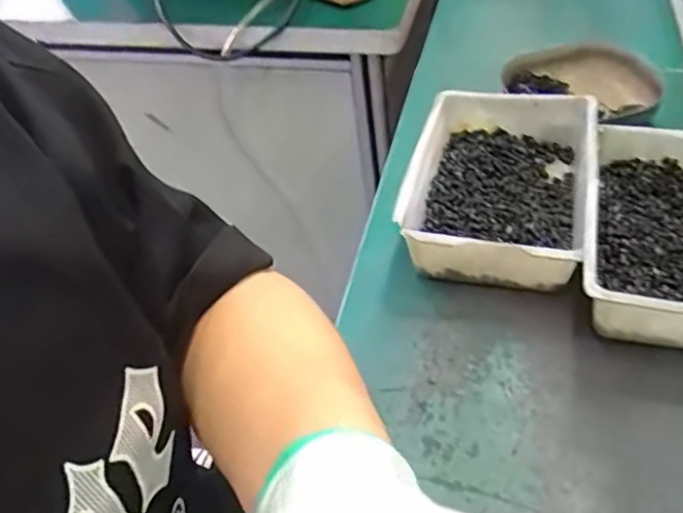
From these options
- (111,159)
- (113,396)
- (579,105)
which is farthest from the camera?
(579,105)

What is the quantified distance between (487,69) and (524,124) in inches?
15.01

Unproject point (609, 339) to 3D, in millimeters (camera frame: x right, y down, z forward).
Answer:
(180, 56, 375)

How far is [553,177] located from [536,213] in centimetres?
6.1

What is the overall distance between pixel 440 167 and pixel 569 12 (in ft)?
1.384

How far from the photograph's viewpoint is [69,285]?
0.201 m

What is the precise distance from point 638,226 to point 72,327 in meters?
0.376

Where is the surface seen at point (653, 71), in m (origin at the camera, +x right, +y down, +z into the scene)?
(0.304, -0.178, 0.561)

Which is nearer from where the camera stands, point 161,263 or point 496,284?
point 161,263

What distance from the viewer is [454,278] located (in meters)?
0.435

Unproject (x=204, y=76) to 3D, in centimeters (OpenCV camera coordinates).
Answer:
(-17.0, -22.9, 83.8)

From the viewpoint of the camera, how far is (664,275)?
0.384m

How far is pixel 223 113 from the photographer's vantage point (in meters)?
0.858

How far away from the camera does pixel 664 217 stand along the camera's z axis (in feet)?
1.398

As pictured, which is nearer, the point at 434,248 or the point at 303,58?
the point at 434,248

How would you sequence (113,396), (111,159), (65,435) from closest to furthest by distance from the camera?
(65,435) → (113,396) → (111,159)

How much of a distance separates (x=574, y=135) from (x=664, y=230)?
134 mm

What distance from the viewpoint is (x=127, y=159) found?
0.871 ft

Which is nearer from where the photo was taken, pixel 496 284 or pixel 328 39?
pixel 496 284

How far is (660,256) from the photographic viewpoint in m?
0.396

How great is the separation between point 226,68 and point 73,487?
695 mm

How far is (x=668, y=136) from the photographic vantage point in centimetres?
45.3

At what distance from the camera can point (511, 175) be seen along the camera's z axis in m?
0.502
